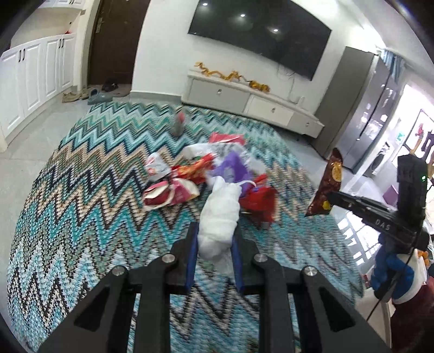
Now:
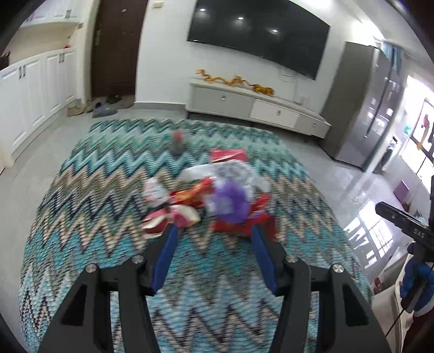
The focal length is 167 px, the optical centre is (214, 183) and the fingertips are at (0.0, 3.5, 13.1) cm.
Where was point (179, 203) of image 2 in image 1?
[180, 177]
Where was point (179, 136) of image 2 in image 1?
[181, 117]
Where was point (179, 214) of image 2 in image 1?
[180, 187]
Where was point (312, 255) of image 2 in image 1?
[306, 237]
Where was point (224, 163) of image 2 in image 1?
[224, 144]
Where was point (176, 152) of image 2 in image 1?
[177, 133]
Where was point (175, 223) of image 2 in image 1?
[175, 194]
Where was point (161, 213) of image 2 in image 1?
[163, 184]
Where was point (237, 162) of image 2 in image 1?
[235, 144]
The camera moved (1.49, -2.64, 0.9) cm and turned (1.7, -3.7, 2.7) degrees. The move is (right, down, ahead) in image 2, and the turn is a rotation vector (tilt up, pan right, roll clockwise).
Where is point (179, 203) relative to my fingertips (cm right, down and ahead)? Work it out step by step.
Same point in image 1: (180, 177)
Lens distortion: small
Corrected for the turn = (180, 177) rotated by (-1.7, 3.7, -2.7) degrees = (191, 183)
Shift in y = 183 - 203 = -20 px
Pixels from centre = 183 - 183 = 0 px
Depth = (focal length × move down - pixels from centre × move ahead) / shift = (167 × (-2.64) - 0 × 0.9) / (-20) = (-440.88 - 0) / (-20) = -440.88 / (-20) = 22.0 cm
Right of the camera ≈ -4.7 cm
Down from the camera ≈ 2.8 cm
Offset = (right, down, depth) - fingertips = (-4.7, 2.8, 22.0) - (0.0, 3.5, 13.1) = (-4.7, -0.7, 8.9) cm
Between the fingers? no
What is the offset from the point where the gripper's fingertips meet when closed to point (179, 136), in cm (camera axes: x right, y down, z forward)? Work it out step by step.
Same point in image 1: (181, 117)
Lens distortion: too large to triangulate
Depth by eye ≈ 29.1 cm
Right of the camera ≈ -6.4 cm
Down from the camera ≈ -8.4 cm
Offset = (right, down, depth) - fingertips = (-6.4, -8.4, 29.1) - (0.0, 3.5, 13.1) = (-6.4, -11.9, 16.0) cm
Between the fingers? no
